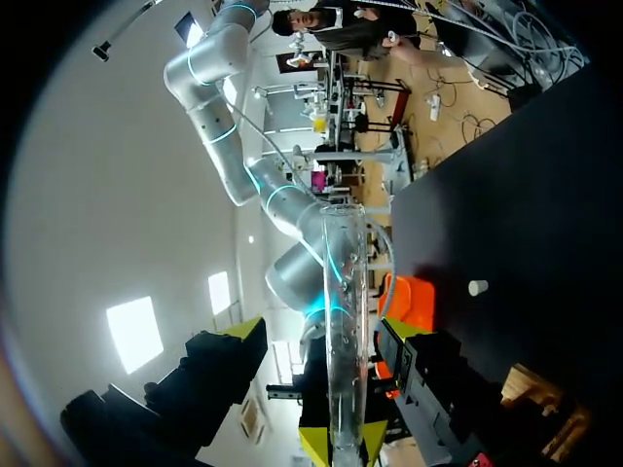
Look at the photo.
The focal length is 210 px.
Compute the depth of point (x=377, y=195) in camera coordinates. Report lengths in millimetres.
3327 millimetres or so.
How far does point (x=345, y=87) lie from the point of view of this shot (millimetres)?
Roughly 1476 millimetres.
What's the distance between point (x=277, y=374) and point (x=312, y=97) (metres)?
Roughly 7.794 metres.
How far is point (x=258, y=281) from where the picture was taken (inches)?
Its depth is about 184.1 inches.
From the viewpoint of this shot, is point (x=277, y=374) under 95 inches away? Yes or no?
No
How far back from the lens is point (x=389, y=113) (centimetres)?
About 228.2 centimetres from the camera.
